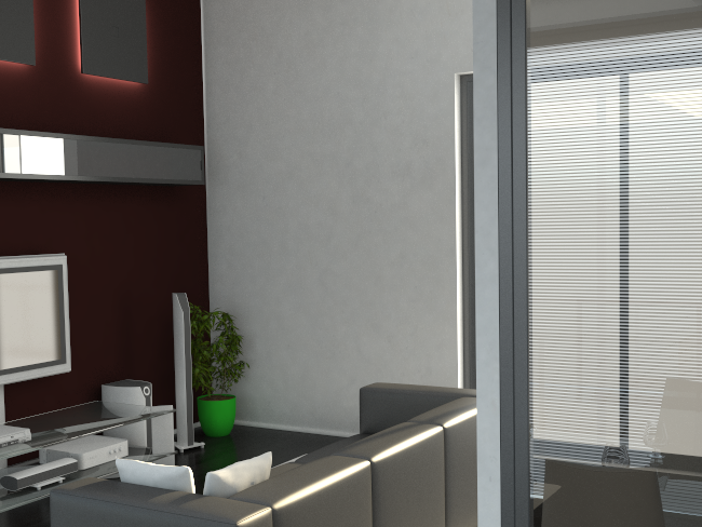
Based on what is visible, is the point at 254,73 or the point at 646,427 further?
the point at 254,73

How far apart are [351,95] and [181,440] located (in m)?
2.88

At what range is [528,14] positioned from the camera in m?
1.89

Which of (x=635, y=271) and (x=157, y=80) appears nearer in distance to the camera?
(x=635, y=271)

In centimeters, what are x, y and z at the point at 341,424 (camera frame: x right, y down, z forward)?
(-7, 126, 745)

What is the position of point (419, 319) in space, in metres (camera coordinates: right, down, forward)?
(0.50, 0.41, 7.08)

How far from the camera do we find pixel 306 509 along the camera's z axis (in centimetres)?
360

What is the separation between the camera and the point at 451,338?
6.96 meters

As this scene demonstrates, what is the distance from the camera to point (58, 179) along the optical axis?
243 inches

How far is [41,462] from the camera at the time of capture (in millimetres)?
6125

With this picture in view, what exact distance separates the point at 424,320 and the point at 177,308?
1.82 m

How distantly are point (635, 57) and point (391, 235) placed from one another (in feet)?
17.6

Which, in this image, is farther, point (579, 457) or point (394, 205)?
point (394, 205)

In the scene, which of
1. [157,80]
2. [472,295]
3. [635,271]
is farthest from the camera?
[157,80]

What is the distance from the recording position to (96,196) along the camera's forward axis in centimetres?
688

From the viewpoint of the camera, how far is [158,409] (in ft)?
20.9

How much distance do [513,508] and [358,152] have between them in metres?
5.49

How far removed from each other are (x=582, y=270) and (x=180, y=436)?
5.64 m

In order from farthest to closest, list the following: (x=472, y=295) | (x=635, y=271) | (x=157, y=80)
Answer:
1. (x=157, y=80)
2. (x=472, y=295)
3. (x=635, y=271)

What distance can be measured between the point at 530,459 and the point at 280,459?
4.99m

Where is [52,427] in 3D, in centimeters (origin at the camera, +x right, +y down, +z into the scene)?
(-187, 102, 591)

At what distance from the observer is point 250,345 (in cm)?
785

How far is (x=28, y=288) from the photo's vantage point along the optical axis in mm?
6085
